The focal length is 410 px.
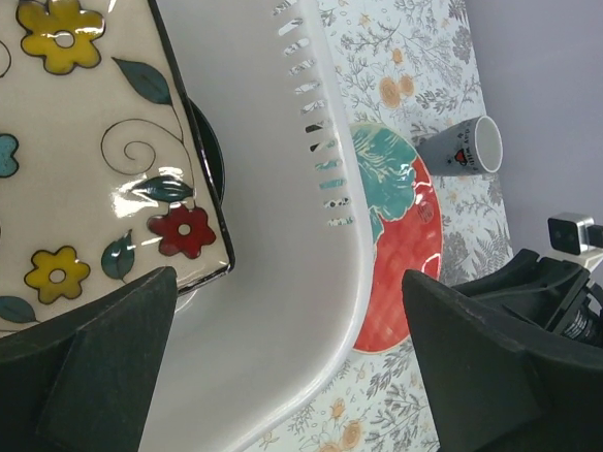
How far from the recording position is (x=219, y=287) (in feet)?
1.077

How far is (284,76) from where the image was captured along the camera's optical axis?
0.243m

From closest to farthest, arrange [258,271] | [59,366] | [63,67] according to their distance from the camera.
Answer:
[59,366] → [63,67] → [258,271]

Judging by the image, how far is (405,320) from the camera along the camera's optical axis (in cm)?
41.2

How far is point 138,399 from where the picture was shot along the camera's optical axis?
11.3 cm

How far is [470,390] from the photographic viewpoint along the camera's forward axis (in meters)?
0.095

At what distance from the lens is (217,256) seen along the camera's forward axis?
0.282m

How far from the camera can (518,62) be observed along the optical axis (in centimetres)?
65.3

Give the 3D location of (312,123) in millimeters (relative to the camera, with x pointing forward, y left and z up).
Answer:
(241, -6, 61)

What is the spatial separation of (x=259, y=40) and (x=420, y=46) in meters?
0.390

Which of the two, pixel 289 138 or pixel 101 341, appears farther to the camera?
pixel 289 138

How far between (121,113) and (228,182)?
0.285ft

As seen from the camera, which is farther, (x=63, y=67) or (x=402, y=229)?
(x=402, y=229)

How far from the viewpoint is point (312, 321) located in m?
0.250

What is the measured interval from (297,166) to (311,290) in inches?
3.12

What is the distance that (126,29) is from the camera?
256 mm

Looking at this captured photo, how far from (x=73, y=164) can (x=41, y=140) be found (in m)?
0.022

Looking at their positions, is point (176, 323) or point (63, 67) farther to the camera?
point (176, 323)

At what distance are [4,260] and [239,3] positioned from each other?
0.204 m

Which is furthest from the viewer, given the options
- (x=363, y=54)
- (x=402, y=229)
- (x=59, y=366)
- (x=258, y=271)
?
(x=363, y=54)

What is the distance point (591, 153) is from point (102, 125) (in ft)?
2.209

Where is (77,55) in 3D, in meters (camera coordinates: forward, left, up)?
(0.245, 0.138, 0.106)

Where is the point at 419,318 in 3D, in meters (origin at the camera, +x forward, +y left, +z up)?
(0.132, -0.038, -0.030)
